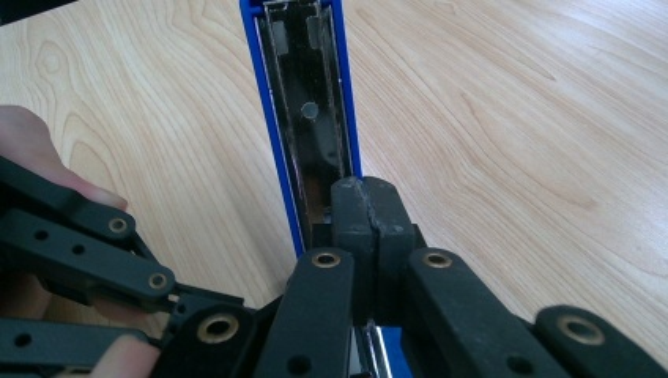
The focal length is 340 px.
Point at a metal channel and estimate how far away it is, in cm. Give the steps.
Pixel: (295, 24)
Opposite edges: (278, 125), (343, 113)
Apparent size = √((343 − 278)² + (125 − 113)²) = 66 px
Real size ≈ 1.9 cm
Distance from the camera = focal length × real size / apparent size = 340 × 1.9 / 66 = 9.8 cm
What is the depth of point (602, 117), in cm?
20.4
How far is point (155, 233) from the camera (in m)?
0.180
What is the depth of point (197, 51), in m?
0.257
